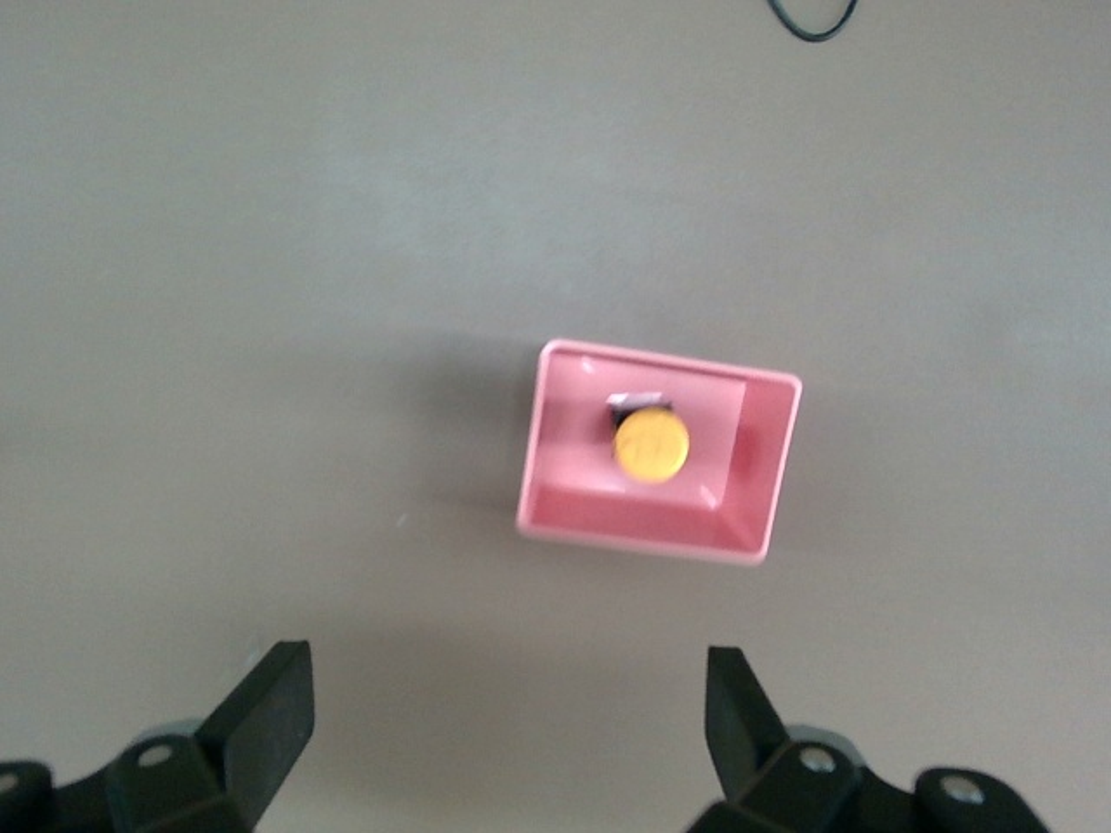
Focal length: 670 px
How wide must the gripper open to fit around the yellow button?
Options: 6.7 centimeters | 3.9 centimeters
3.9 centimeters
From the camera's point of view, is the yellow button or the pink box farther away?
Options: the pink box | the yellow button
the pink box
